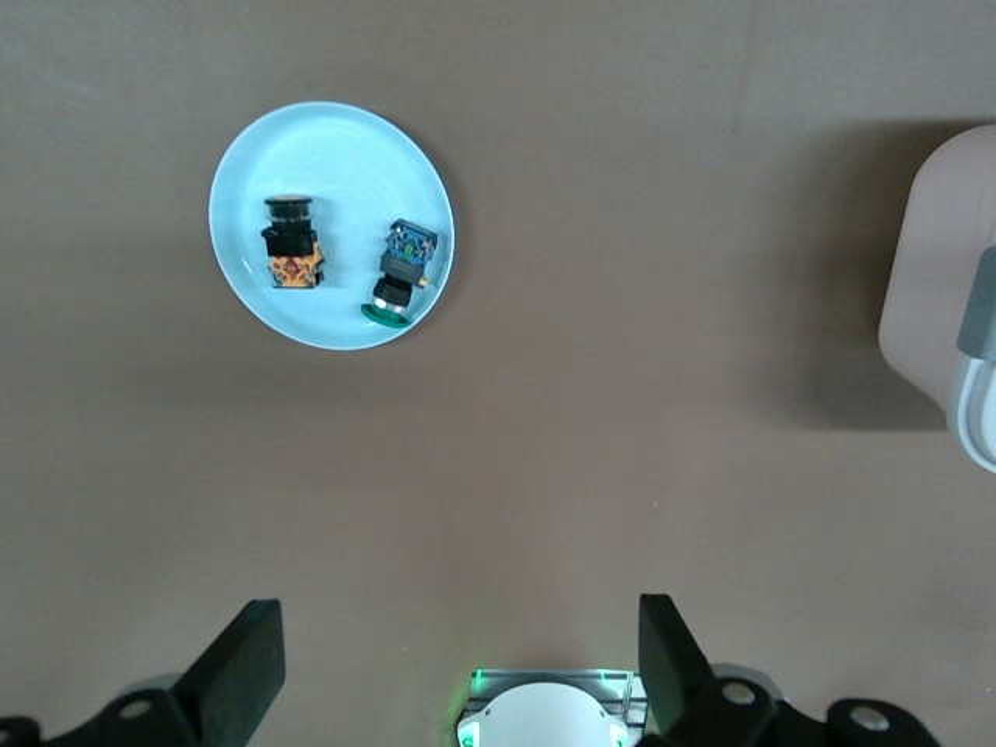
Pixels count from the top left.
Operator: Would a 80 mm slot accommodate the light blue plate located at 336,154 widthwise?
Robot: no
